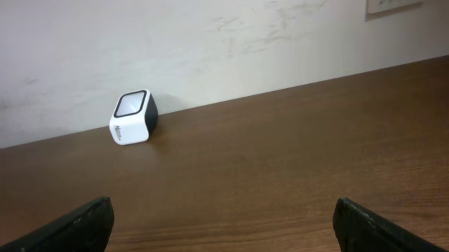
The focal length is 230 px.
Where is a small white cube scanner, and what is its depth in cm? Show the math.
Position in the image: (133, 122)
Edge pixels: (110, 122), (157, 112)
Size in the image = sqrt((157 - 110)**2 + (122 - 112)**2) = 48 px
Actual size ~ 11.5 cm
Distance = focal length * actual size / size in the image = 230 * 11.5 / 48 = 55.1 cm
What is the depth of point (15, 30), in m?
0.548
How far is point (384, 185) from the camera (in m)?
0.281
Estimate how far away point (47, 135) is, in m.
0.695
